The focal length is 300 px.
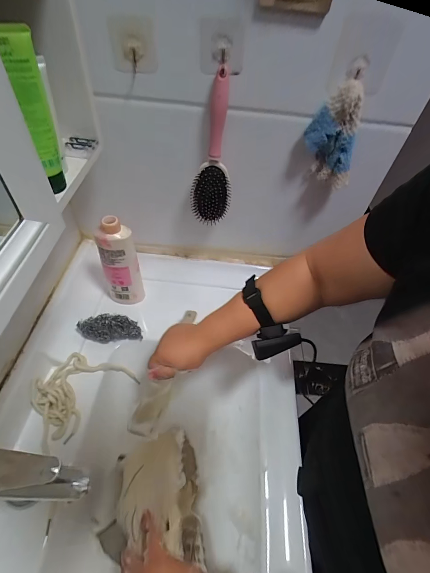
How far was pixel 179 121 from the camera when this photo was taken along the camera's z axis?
0.464 meters

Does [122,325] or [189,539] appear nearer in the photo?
[189,539]

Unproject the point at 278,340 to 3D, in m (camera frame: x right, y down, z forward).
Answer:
(0.093, 0.078, 0.433)

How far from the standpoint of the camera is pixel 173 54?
381 millimetres

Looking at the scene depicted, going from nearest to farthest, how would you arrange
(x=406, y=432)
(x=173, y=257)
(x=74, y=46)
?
(x=406, y=432), (x=74, y=46), (x=173, y=257)

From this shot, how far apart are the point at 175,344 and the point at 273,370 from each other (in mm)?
205

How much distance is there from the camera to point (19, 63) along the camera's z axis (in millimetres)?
262

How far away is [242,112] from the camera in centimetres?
43.9

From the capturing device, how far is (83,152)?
40.9 cm

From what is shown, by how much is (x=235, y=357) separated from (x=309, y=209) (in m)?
0.323

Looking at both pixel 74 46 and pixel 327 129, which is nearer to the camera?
pixel 74 46

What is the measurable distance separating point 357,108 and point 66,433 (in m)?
0.644

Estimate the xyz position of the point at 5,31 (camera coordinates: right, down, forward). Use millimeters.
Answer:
(-173, -210, 245)

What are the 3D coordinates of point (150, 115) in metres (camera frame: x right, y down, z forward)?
(-0.096, -0.255, 0.441)

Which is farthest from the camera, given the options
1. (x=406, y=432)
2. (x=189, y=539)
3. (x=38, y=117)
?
(x=189, y=539)

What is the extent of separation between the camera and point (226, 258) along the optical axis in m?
0.686

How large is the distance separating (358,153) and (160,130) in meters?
0.313

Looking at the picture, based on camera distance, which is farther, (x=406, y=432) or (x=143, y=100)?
(x=143, y=100)

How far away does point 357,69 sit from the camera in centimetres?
40.2

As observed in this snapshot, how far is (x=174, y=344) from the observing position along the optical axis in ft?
1.493

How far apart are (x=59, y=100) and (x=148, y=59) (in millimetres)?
126

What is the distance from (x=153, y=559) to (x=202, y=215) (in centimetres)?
49.6

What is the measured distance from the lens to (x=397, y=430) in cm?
22.8
